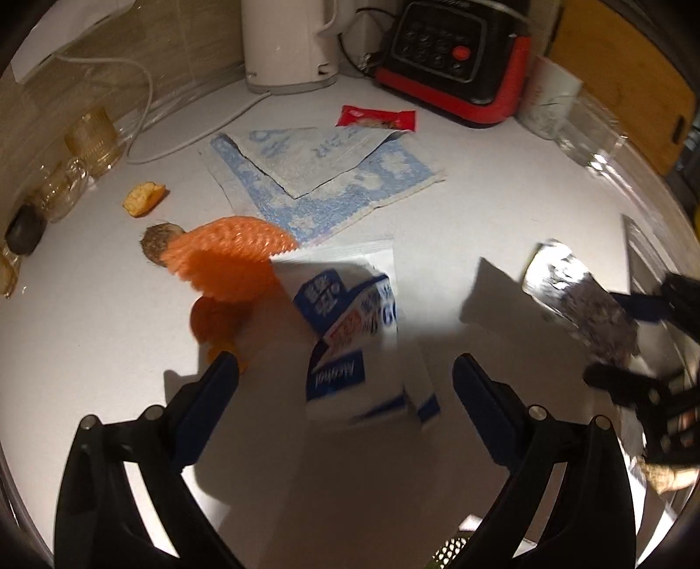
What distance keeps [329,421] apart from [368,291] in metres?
0.065

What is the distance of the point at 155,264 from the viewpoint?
0.172m

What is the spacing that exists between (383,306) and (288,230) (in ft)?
0.333

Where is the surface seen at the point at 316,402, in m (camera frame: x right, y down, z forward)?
(-0.013, 0.056, 0.120)

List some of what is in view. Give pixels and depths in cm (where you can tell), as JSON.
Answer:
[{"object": "white kettle", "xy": [284, 43]}, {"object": "orange foam net", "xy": [227, 262]}, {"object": "red wrapper", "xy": [376, 118], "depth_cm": 26.6}]

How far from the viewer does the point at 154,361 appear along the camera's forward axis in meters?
0.139

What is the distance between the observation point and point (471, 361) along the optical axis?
0.097m

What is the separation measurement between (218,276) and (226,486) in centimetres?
11.8

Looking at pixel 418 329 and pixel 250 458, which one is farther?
pixel 418 329

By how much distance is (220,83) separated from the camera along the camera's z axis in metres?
0.335

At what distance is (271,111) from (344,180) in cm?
17.8

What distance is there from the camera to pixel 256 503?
10.5 centimetres

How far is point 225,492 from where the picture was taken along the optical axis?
10.6cm

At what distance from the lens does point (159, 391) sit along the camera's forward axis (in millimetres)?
130

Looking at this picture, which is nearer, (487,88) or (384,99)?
(487,88)

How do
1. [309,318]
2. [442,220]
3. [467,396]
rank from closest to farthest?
[467,396] < [309,318] < [442,220]

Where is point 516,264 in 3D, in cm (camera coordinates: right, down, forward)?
(13.8, -1.7, 18.4)

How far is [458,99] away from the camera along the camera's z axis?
0.254 meters
